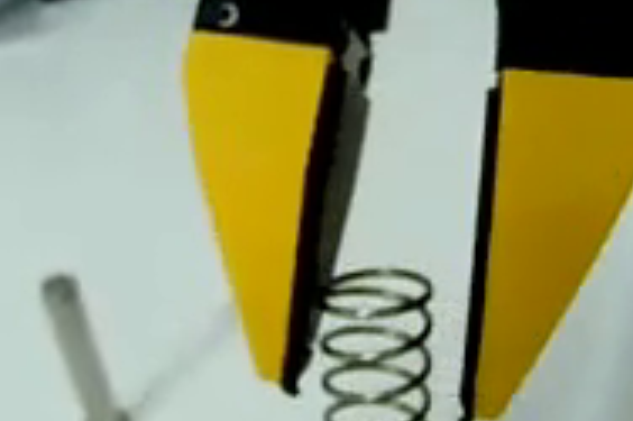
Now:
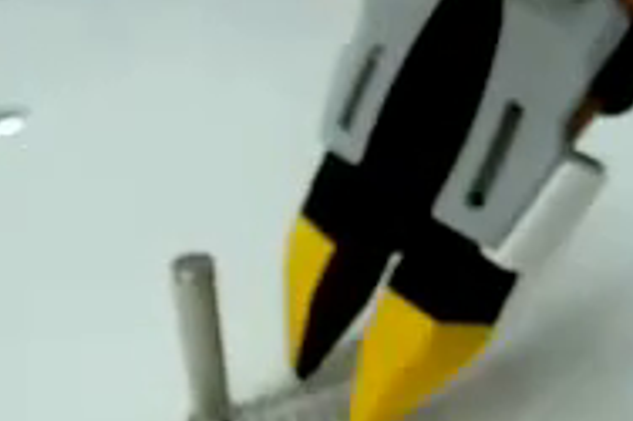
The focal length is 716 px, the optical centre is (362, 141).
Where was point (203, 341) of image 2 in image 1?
out of view
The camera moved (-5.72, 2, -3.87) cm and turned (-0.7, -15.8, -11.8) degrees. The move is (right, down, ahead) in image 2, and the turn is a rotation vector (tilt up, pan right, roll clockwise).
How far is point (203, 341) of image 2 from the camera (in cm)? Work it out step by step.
In image 1: out of view, so can't triangulate
Estimated depth ≈ 18.0 cm
